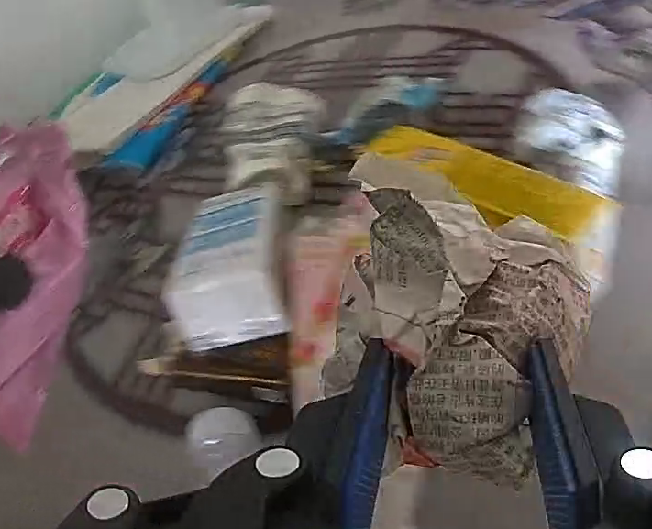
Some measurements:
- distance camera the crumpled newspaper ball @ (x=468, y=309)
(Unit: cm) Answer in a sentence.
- From the look of it, the crumpled newspaper ball @ (x=468, y=309) is 11.6 centimetres from the camera.
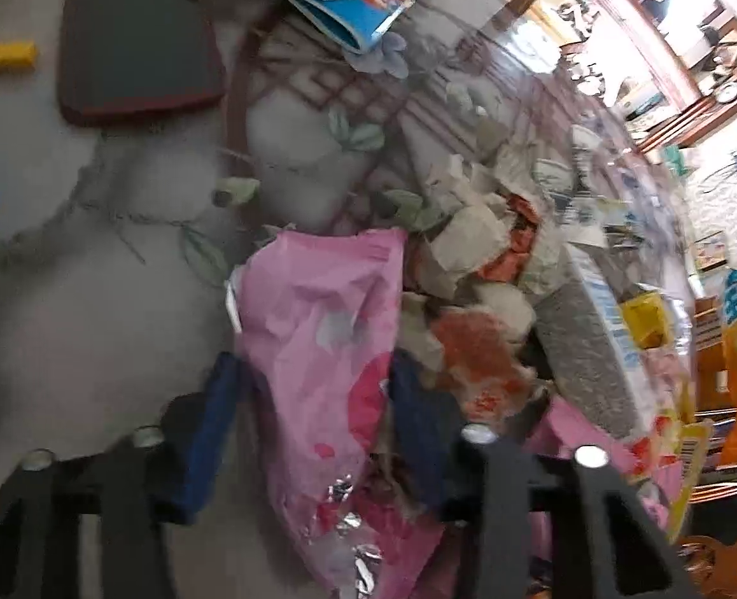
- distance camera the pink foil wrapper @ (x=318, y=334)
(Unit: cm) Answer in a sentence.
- From the look of it, the pink foil wrapper @ (x=318, y=334) is 11.2 centimetres from the camera.
